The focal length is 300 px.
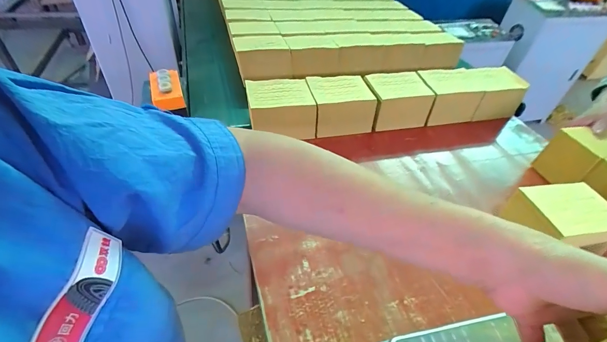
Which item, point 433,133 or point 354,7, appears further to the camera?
point 354,7

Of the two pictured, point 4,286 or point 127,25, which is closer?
point 4,286

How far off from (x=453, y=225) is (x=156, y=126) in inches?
9.22

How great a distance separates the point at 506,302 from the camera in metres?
0.219

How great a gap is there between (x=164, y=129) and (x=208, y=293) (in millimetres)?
1341

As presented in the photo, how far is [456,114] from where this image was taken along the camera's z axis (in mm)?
901

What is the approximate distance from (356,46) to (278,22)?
0.320 meters

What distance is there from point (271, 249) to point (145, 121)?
38.8 cm

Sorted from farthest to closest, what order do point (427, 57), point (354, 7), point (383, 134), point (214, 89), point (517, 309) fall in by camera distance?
point (354, 7), point (427, 57), point (214, 89), point (383, 134), point (517, 309)

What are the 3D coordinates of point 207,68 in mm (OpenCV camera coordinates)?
(-314, -334, 997)

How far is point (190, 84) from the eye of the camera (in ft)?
3.252

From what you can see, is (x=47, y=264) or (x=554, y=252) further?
(x=554, y=252)

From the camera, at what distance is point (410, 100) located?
81.9cm

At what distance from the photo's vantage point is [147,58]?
1.112m

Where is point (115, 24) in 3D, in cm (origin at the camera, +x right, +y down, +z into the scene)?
(-63.3, -49.5, 102.7)

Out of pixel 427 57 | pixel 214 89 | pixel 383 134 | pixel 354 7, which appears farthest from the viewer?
pixel 354 7

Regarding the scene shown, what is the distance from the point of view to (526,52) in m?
2.098

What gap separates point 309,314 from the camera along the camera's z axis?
0.479 meters

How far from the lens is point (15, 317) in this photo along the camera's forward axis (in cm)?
15.6

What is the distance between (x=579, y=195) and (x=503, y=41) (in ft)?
6.169

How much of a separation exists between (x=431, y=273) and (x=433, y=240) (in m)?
0.352

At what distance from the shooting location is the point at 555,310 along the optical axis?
9.38 inches

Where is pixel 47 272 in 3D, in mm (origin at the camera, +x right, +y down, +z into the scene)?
(-138, 55, 164)
